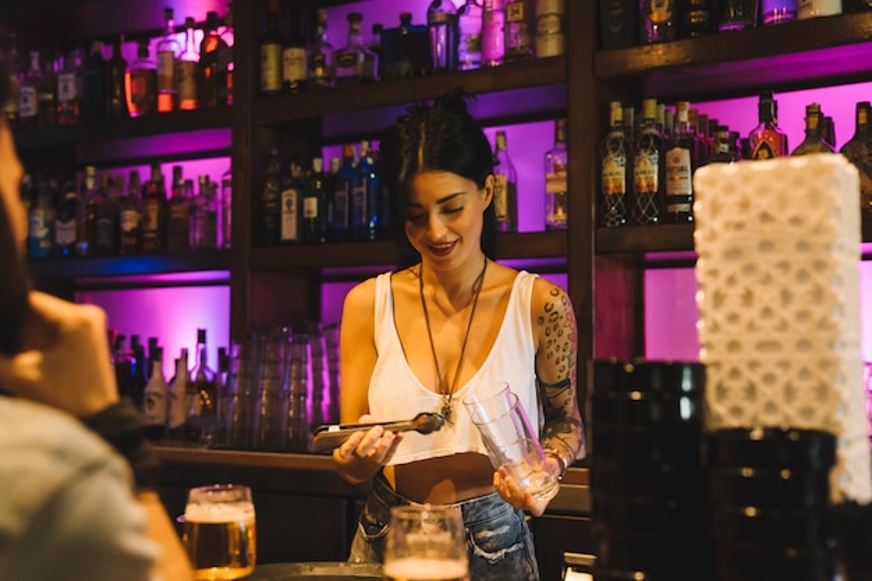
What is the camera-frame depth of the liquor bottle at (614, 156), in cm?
250.4
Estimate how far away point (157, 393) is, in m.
3.29
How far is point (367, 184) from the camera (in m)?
2.89
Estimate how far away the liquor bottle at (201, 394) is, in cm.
326.2
